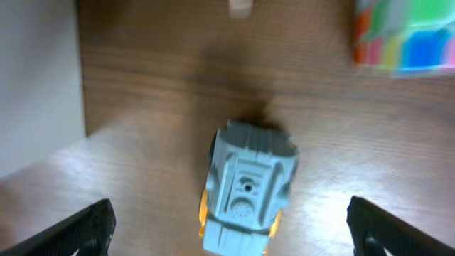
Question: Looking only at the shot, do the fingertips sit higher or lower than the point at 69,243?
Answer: higher

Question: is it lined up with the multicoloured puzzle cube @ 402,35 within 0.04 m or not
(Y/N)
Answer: N

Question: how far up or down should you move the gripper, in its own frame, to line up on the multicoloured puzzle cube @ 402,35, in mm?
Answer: up: 65 mm

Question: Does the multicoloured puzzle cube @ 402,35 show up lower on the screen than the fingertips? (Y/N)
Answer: N

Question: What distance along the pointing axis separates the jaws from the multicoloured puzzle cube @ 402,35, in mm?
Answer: around 45 mm

